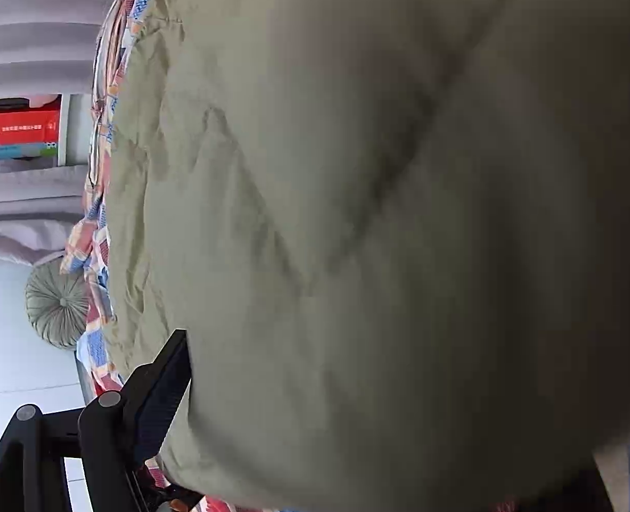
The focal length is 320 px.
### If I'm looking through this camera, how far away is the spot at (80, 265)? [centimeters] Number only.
82.4

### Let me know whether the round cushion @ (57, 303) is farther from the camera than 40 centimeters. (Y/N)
Y

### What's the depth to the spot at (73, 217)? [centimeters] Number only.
95.1

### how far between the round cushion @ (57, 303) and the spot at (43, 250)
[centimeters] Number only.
21.4

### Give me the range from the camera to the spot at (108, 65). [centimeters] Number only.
49.2

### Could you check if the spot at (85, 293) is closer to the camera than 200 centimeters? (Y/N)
Y

